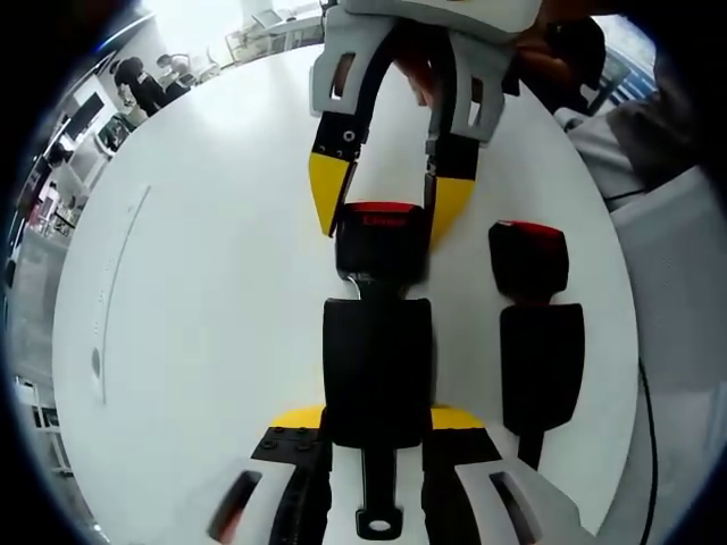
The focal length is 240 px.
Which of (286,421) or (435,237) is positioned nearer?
(286,421)

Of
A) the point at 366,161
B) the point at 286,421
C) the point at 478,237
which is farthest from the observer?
the point at 366,161

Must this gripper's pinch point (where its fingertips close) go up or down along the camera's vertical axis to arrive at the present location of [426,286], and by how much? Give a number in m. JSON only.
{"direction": "up", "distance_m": 0.060}

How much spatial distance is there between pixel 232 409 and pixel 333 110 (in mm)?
183

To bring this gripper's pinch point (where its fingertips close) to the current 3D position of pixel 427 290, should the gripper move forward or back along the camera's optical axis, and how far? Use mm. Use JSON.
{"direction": "forward", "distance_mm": 25}

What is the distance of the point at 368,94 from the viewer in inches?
3.37

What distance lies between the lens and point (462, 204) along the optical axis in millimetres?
119

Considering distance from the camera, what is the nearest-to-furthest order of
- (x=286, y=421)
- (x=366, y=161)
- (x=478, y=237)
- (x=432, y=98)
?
(x=286, y=421) < (x=432, y=98) < (x=478, y=237) < (x=366, y=161)

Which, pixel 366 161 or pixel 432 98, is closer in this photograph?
pixel 432 98

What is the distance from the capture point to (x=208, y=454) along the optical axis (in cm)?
11.3

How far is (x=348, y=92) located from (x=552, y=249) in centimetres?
14.1

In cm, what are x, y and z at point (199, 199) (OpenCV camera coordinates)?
(-16.9, -8.7, 17.4)

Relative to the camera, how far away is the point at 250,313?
0.14 metres

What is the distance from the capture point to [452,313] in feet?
0.45

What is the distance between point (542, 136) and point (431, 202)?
219mm

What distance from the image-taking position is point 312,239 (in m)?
0.15

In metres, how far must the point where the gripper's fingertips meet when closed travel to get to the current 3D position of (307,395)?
0.04

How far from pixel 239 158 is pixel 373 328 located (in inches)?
8.46

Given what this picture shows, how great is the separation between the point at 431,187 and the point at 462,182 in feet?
0.06

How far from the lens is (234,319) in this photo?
0.14 metres

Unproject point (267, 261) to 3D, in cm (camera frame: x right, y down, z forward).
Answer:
(-7.2, -1.9, 15.1)

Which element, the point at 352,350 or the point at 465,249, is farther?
the point at 465,249

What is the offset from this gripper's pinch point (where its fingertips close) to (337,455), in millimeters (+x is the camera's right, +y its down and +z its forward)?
(-25, 39, 0)

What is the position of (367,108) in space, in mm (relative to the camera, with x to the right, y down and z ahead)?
(-3, -86, 90)

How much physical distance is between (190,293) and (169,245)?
67 millimetres

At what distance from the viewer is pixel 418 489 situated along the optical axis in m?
0.11

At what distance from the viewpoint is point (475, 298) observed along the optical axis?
138 mm
